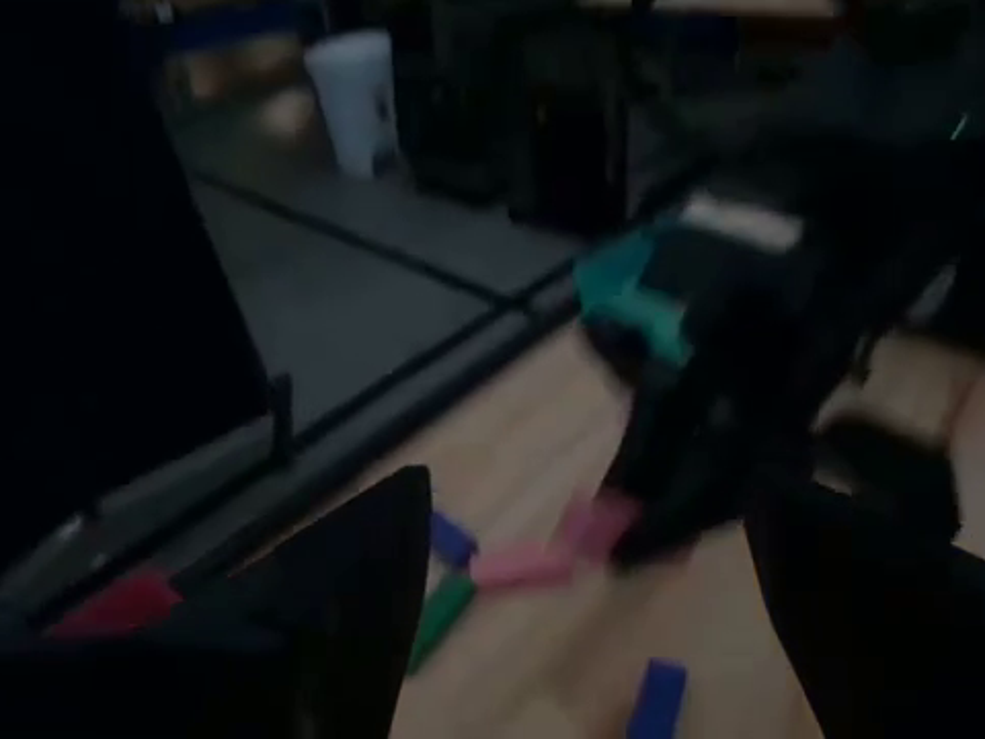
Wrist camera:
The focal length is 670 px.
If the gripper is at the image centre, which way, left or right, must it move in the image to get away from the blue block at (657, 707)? left
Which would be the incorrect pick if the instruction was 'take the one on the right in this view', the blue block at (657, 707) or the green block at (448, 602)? the green block
